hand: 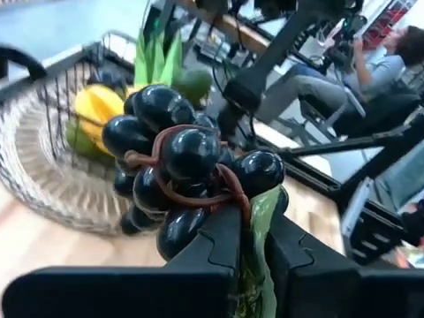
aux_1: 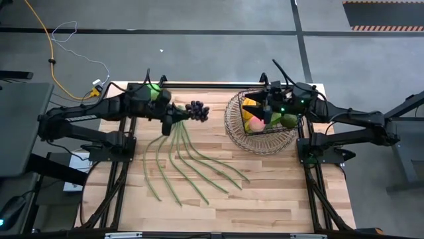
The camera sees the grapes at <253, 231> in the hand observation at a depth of 0.09 m.
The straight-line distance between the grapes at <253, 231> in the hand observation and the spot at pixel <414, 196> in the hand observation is 3.20 m.
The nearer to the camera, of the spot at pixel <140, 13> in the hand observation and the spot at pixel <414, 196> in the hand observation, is the spot at pixel <414, 196> in the hand observation.
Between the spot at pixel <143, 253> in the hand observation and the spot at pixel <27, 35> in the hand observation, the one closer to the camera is the spot at pixel <143, 253> in the hand observation.
